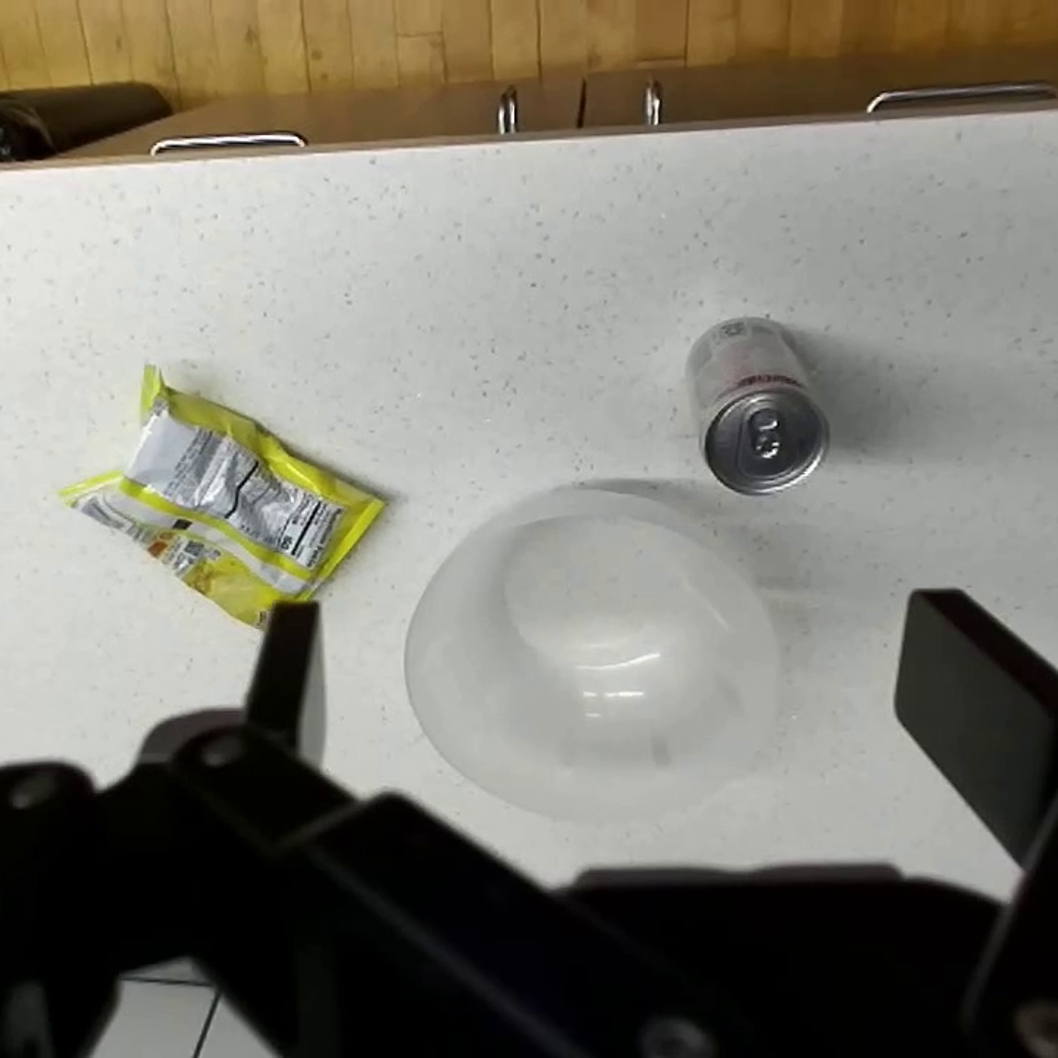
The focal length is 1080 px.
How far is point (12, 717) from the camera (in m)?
0.765
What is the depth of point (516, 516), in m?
0.623
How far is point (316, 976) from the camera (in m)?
0.099
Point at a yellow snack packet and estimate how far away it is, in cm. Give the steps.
Position in the image: (247, 519)
Edge pixels: (138, 444), (329, 573)
Apparent size = √((329 - 138)² + (573 - 444)²) = 230 px
Real size ≈ 13.2 cm
Distance from the camera = focal length × real size / apparent size = 1080 × 13.2 / 230 = 62.0 cm
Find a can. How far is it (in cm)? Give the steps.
Position in the image: (750, 391)
Edge pixels: (699, 429), (808, 381)
Apparent size = √((808 - 699)² + (429 - 381)²) = 119 px
Real size ≈ 5.2 cm
Distance from the camera = focal length × real size / apparent size = 1080 × 5.2 / 119 = 47.2 cm
